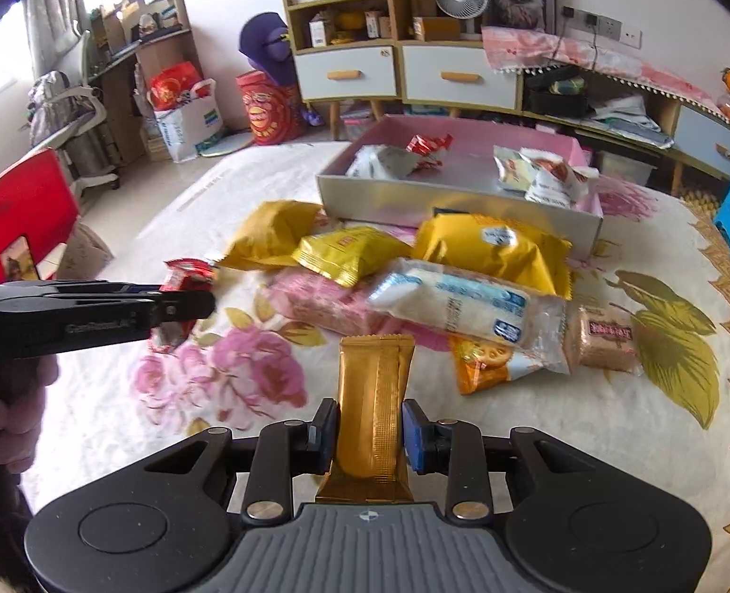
[request] Is the spot at pixel 408,95 at a shallower depth than the gold bar wrapper located at 371,406?
[reply] no
[request] depth from camera for the spot at pixel 370,187
I need it in mm.
[reply] 296 millimetres
[request] depth of the beige wafer packet located at 605,339
I need it in mm.
[reply] 181 millimetres
[request] Which object has the greater depth, the spot at pixel 577,527 or the orange biscuit packet located at 482,363?
[reply] the orange biscuit packet located at 482,363
[request] i need the depth for the red packet located at 185,276
I need it in mm.
[reply] 197 millimetres
[request] Depth estimate for the spot at pixel 341,305, please. I need it in mm.
[reply] 227 millimetres
[request] depth from camera for the spot at pixel 280,101
I need it in mm.
[reply] 1288 millimetres
[request] From the camera, how far is the spot at pixel 219,41 (mm)?
[reply] 1312 millimetres
